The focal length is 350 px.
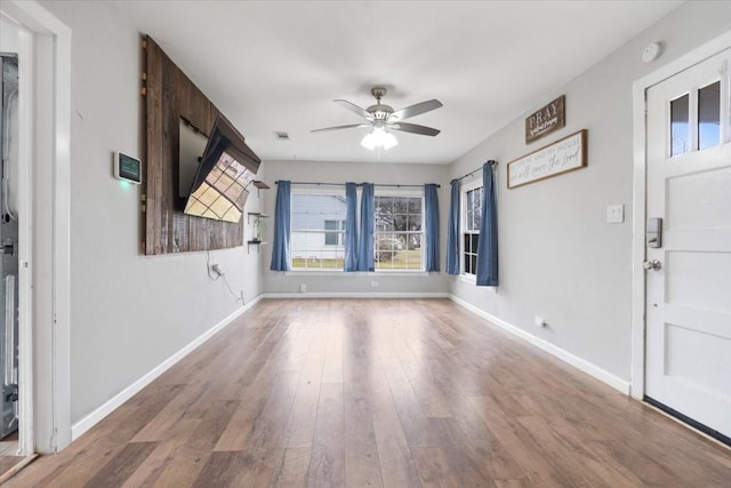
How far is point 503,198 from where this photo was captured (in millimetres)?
4301

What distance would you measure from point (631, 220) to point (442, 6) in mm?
1904

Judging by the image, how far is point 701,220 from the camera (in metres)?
1.96

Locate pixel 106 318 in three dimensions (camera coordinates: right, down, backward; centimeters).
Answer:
(-154, 44, -205)

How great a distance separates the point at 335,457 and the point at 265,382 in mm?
1067

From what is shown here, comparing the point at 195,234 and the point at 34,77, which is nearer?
the point at 34,77

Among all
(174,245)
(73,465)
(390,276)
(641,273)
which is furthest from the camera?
(390,276)

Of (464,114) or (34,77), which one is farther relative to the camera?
(464,114)

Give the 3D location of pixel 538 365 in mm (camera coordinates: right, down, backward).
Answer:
(1478, 1034, -2951)

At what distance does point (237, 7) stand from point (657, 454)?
11.1 feet

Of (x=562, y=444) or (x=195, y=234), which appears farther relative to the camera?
(x=195, y=234)

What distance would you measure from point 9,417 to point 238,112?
316 cm

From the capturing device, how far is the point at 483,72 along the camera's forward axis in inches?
115

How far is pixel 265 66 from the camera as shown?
2826 millimetres

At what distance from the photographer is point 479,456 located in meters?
1.68

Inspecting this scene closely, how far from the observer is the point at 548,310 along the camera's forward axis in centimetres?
332

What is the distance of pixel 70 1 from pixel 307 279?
4860mm

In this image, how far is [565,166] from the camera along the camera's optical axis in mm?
3049

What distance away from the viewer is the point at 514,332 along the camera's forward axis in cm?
388

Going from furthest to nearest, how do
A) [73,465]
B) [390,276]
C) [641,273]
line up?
[390,276] > [641,273] > [73,465]

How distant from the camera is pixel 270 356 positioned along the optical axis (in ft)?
10.3

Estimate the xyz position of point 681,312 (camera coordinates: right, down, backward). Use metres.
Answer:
(1.89, 0.41, -2.06)

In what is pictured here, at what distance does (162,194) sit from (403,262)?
451cm
